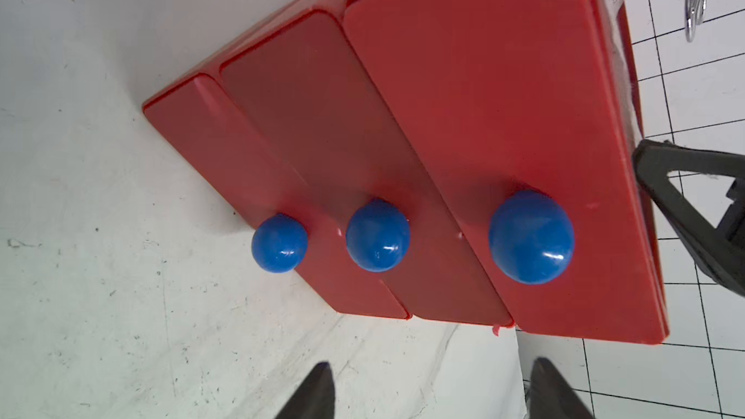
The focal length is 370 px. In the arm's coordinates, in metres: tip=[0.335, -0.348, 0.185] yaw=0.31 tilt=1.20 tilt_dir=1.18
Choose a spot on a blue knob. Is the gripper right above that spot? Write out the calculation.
Blue knob: pixel (532, 231)
Where the gripper would land: (123, 339)
Error right in the picture ≈ 0.036 m
Error up in the picture ≈ 0.038 m
Picture right, in the arm's axes = (cos(yaw), sin(yaw)) = (cos(0.31), sin(0.31)) = (0.952, 0.305)
Picture up, in the arm's axes = (-sin(yaw), cos(yaw)) = (-0.305, 0.952)
Move = error right × picture right + error up × picture up = 0.036 × (0.952, 0.305) + 0.038 × (-0.305, 0.952) = (0.023, 0.047) m
New position = tip + move = (0.335, -0.348) + (0.023, 0.047) = (0.358, -0.301) m
Length of the move = √(0.023² + 0.047²) = 0.052 m
Lined up (within 0.02 m)? 0.052 ≥ 0.02, so no
